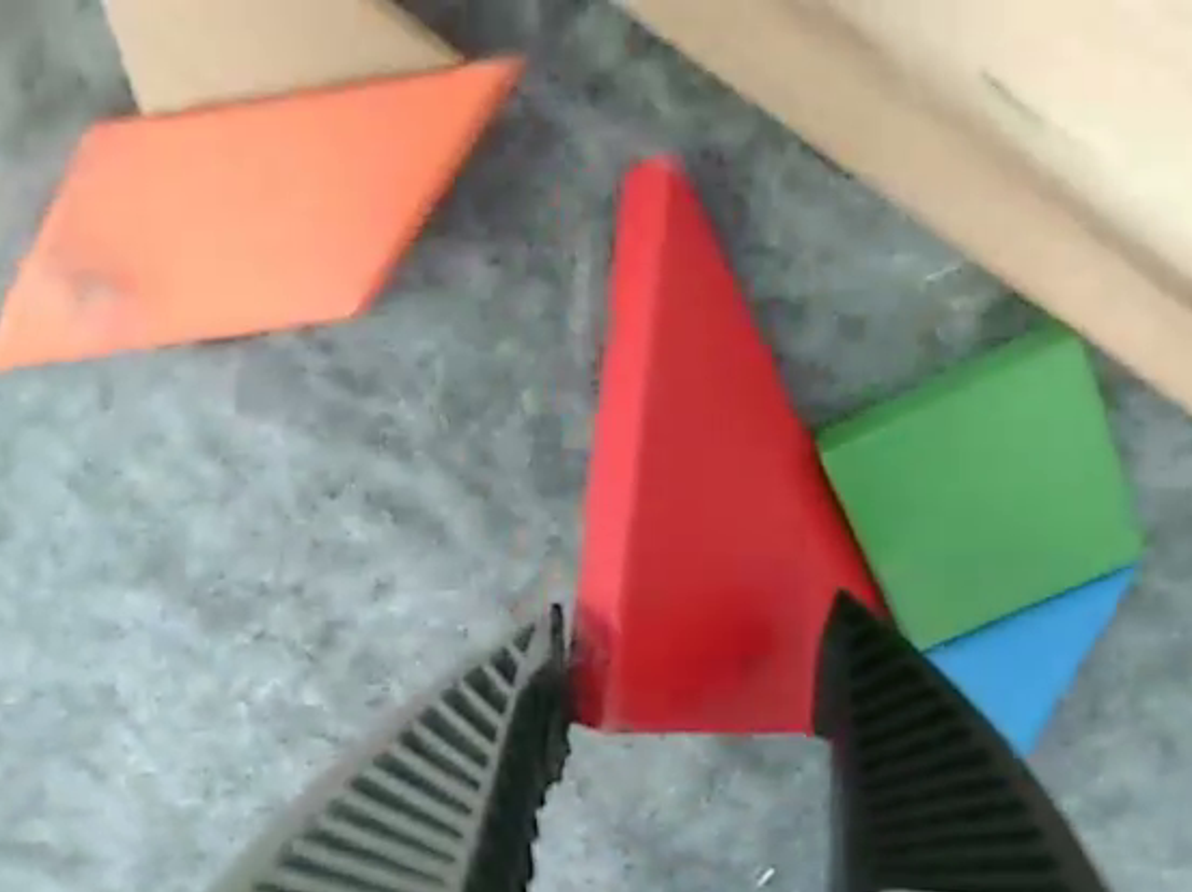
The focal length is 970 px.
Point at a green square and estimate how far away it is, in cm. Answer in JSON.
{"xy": [981, 485], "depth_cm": 13.3}
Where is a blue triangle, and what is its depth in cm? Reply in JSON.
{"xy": [1035, 658], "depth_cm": 14.6}
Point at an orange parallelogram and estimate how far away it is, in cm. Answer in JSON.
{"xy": [248, 205], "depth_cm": 11.3}
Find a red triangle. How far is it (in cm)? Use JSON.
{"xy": [690, 541], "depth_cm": 12.0}
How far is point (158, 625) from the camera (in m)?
0.15
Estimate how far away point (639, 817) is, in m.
0.17
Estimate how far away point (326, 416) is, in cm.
13.4
